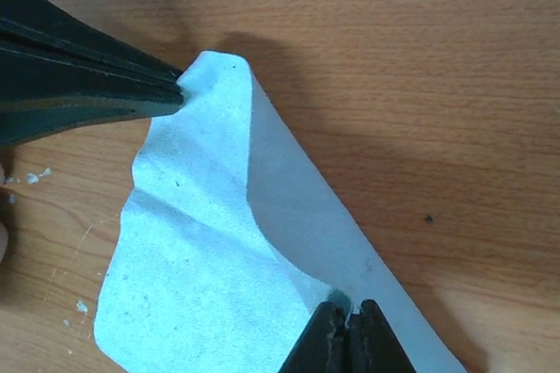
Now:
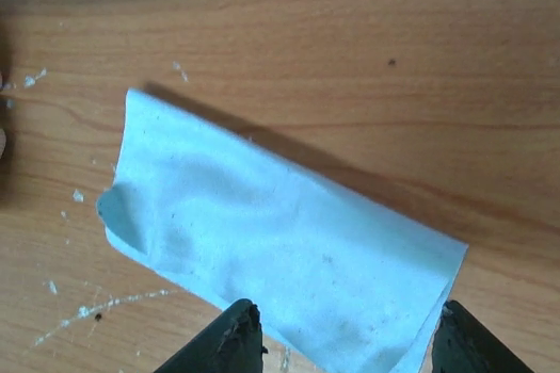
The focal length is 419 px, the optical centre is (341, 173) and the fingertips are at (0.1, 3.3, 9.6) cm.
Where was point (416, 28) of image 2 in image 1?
[458, 183]
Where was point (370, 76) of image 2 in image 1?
[403, 230]
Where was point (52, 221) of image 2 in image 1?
[54, 327]
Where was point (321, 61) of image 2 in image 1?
[347, 205]
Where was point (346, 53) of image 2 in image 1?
[376, 200]
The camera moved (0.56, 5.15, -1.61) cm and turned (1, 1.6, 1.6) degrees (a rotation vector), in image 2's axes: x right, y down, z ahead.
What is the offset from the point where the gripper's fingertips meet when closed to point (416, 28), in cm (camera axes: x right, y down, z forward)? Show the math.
Match in image 1: (458, 183)
Lens distortion: small
With the camera's turn undone = (458, 183) rotated by (-1, -1.6, -1.6) degrees = (446, 187)
Parallax in y = 187 - 28 = 159 px
Pixels from centre = 187 - 173 = 14 px
Depth = (focal length · move down - pixels from centre · move ahead) / parallax = (419 · 5.15 - 14 · (-1.61)) / 159 = (2157.85 - (-22.54)) / 159 = 2180.39 / 159 = 13.7 cm
Right of the camera = (x - centre x) · depth / focal length = (416 - 341) · 13.7 / 419 = 2.5 cm
Down from the camera = (y - centre y) · depth / focal length = (28 - 173) · 13.7 / 419 = -4.7 cm
From the fingertips = (right, down, depth) - fingertips = (2.5, -4.7, 13.7) - (0.1, 3.3, 9.6) = (2.4, -8.0, 4.1) cm
Between the fingers? no
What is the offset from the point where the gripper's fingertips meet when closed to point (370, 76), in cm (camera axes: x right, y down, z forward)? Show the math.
Match in image 1: (403, 230)
Lens distortion: small
With the camera's turn undone = (403, 230) rotated by (-1, -1.6, -1.6) degrees = (393, 236)
Parallax in y = 236 - 76 = 160 px
Pixels from centre = 236 - 173 = 63 px
Depth = (focal length · move down - pixels from centre · move ahead) / parallax = (419 · 5.15 - 63 · (-1.61)) / 160 = (2157.85 - (-101.43)) / 160 = 2259.28 / 160 = 14.1 cm
Right of the camera = (x - centre x) · depth / focal length = (370 - 341) · 14.1 / 419 = 1.0 cm
Down from the camera = (y - centre y) · depth / focal length = (76 - 173) · 14.1 / 419 = -3.3 cm
From the fingertips = (right, down, depth) - fingertips = (1.0, -3.3, 14.1) - (0.1, 3.3, 9.6) = (0.9, -6.6, 4.5) cm
Between the fingers? no
